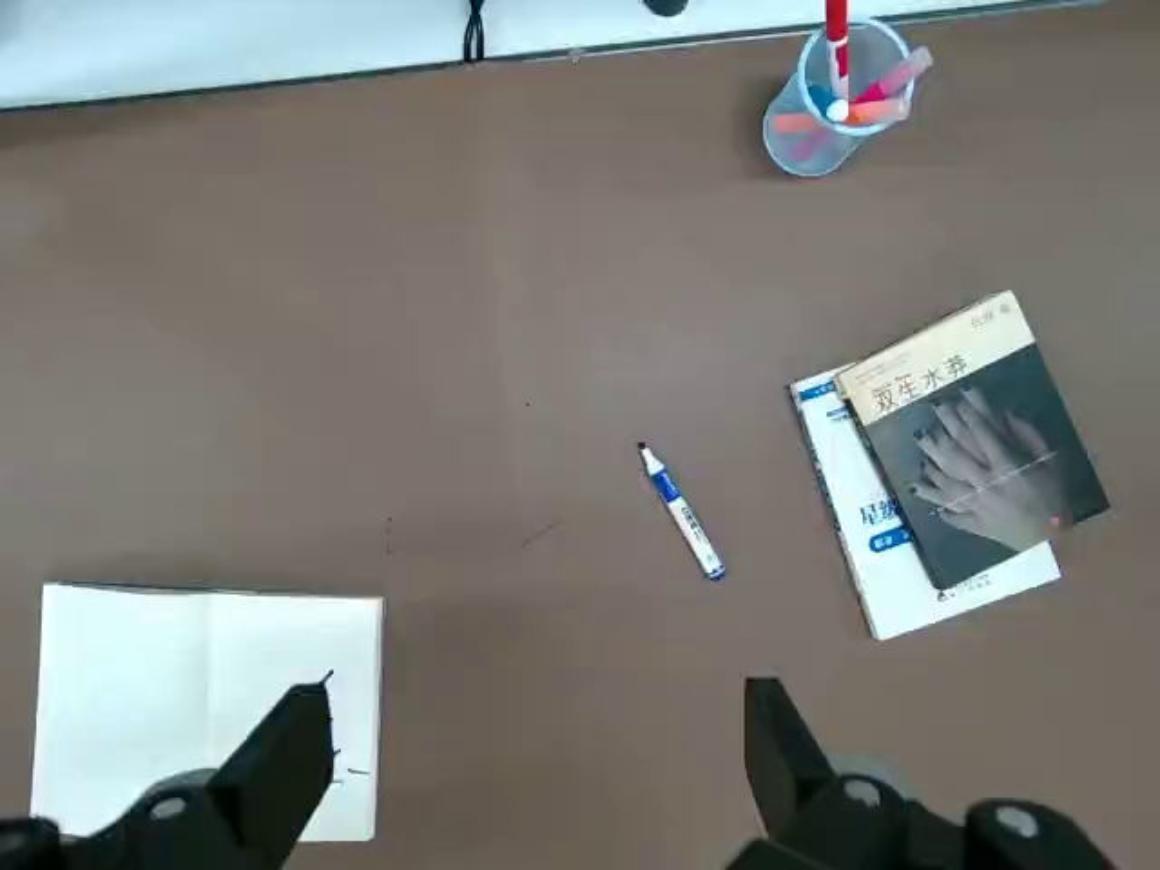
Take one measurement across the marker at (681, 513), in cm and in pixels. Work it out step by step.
Physical size ≈ 13.6 cm
Endpoints: (641, 443), (719, 578)
Size in the image = sqrt((719 - 641)^2 + (578 - 443)^2) = 156 px
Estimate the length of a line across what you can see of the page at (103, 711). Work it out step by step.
Physical size ≈ 14.4 cm
Endpoints: (36, 708), (204, 717)
Size in the image = sqrt((204 - 36)^2 + (717 - 708)^2) = 168 px
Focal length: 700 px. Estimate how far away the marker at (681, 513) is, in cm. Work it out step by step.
Distance = focal length * physical size / size in the image = 700 * 13.6 / 156 = 61.0 cm
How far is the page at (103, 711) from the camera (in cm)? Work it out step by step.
Distance = focal length * physical size / size in the image = 700 * 14.4 / 168 = 60.0 cm
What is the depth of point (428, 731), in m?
0.614
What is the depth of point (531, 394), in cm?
61.8
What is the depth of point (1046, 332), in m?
0.628
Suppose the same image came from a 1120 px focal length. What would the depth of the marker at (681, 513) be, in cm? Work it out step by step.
Distance = focal length * physical size / size in the image = 1120 * 13.6 / 156 = 97.6 cm
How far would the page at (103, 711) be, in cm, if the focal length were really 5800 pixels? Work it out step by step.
Distance = focal length * physical size / size in the image = 5800 * 14.4 / 168 = 497.1 cm
